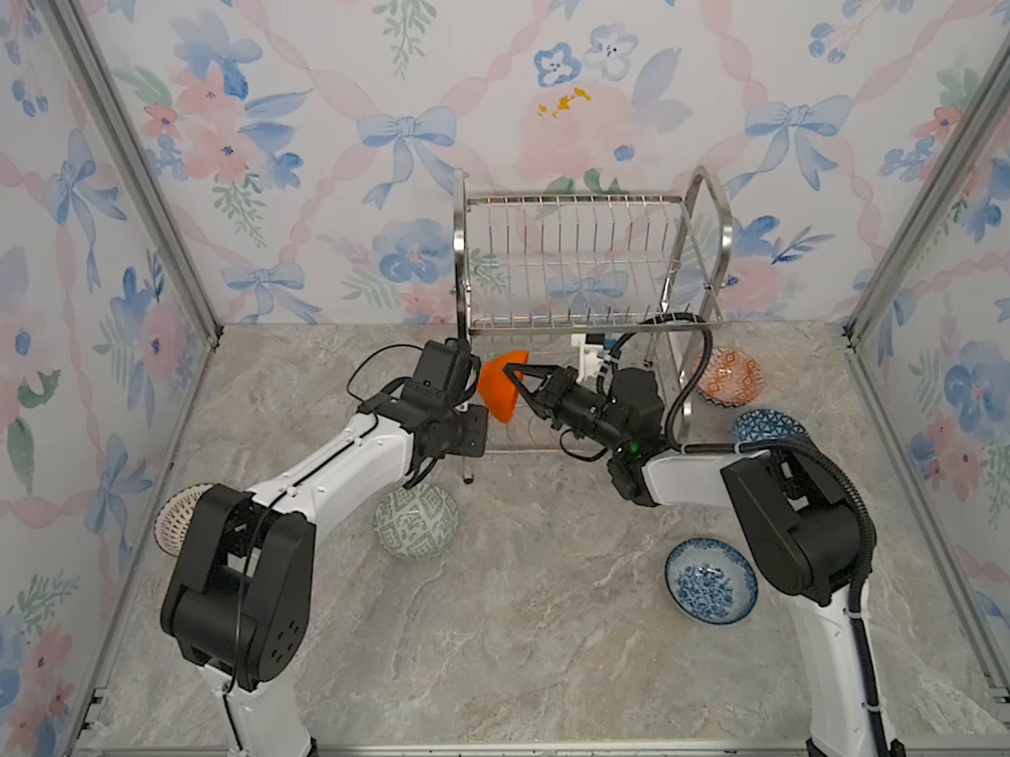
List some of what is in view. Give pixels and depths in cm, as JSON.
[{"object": "blue floral ceramic bowl", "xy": [709, 580], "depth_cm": 91.5}]
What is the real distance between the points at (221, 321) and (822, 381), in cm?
107.2
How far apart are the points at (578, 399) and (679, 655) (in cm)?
35.2
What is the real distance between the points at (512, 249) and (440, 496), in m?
0.450
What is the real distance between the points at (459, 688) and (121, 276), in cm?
75.8
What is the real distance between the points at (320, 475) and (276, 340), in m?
0.717
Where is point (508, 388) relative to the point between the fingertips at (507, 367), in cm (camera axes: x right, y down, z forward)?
0.1, 2.9, -1.2
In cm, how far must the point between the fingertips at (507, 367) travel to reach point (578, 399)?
12.0
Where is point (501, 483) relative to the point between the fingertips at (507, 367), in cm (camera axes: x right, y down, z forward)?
-0.7, 17.2, 7.7
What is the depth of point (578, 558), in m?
0.949
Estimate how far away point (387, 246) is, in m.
1.129
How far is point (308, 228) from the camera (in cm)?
110.0
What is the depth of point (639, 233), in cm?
113.4
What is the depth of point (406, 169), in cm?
102.6
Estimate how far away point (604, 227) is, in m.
1.138
